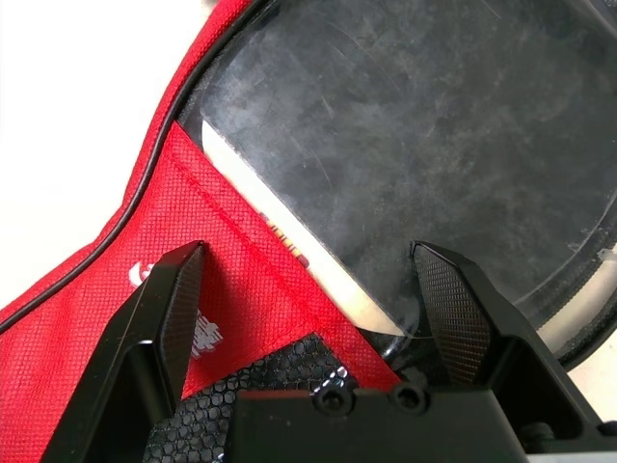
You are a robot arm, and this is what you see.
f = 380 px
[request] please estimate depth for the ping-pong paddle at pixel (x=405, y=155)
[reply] 5.1 inches.
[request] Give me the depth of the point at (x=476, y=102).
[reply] 5.1 inches.
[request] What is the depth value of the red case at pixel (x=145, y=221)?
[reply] 4.8 inches.
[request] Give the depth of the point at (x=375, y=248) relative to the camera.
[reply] 5.1 inches.
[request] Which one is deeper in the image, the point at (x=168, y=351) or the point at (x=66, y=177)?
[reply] The point at (x=66, y=177).
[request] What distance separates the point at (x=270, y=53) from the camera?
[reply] 5.0 inches.
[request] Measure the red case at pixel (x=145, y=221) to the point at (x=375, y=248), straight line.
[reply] 3.0 inches.
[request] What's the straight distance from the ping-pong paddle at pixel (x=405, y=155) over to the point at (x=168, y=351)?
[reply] 3.7 inches.
